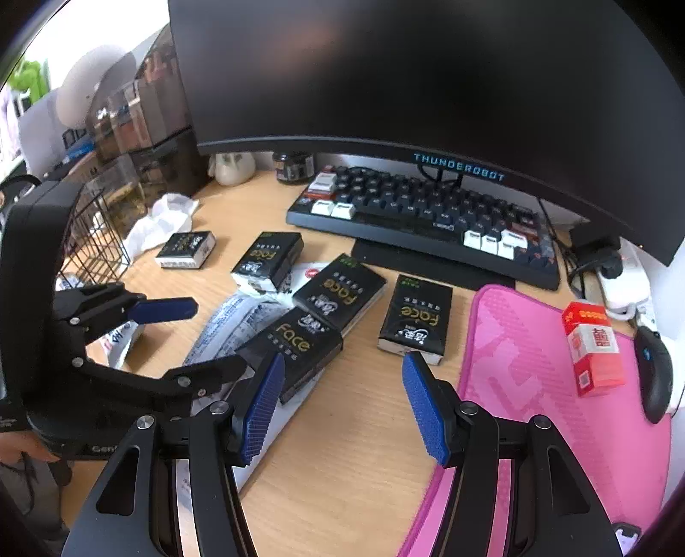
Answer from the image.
Which is nearer in depth, the surface at column 409, row 193 or the surface at column 498, row 230? Return JSON.
Answer:
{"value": "surface at column 498, row 230"}
How far are the surface at column 378, row 466 and the surface at column 364, row 438 from each other? Use inches. Return JSON.
Answer:
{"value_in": 0.9}
whats closer to the camera the surface at column 131, row 366 or the surface at column 364, row 438
Return JSON.
Answer:
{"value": "surface at column 364, row 438"}
